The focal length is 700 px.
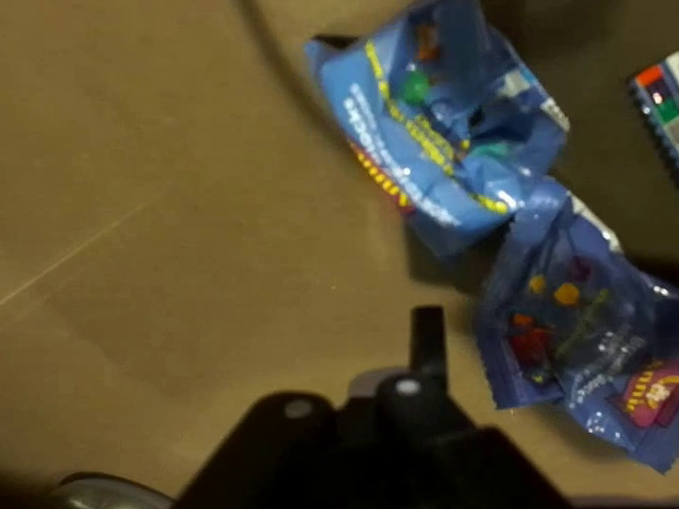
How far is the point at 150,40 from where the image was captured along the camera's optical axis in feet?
0.697

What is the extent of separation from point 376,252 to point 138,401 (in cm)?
18.6

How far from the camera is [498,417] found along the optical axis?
236 millimetres

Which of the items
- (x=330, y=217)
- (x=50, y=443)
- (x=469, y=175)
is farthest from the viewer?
(x=50, y=443)

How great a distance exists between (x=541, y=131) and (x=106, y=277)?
200 millimetres

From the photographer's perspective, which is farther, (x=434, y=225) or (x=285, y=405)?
(x=434, y=225)

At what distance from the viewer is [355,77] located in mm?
161

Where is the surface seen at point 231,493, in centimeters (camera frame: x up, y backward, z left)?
(-3.3, -9.8, 1.5)

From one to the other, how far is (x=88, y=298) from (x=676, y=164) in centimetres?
24.7

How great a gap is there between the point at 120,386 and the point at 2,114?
141mm

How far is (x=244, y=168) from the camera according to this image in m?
0.224

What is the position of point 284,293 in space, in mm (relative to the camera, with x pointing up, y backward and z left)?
(-14, -251, 19)

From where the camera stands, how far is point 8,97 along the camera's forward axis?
0.259m

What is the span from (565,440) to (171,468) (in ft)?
0.752

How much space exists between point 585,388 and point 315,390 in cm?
12.5

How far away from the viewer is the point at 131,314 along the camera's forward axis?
12.05 inches

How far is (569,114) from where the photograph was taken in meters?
0.161

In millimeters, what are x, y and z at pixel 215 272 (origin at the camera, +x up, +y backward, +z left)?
(-7, -263, 44)

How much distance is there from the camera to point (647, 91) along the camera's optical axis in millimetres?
147

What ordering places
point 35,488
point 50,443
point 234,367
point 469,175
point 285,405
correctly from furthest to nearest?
1. point 35,488
2. point 50,443
3. point 234,367
4. point 469,175
5. point 285,405

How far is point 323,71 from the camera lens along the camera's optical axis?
16.4 centimetres

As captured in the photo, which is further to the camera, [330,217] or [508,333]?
[330,217]

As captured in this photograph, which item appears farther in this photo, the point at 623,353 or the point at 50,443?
the point at 50,443
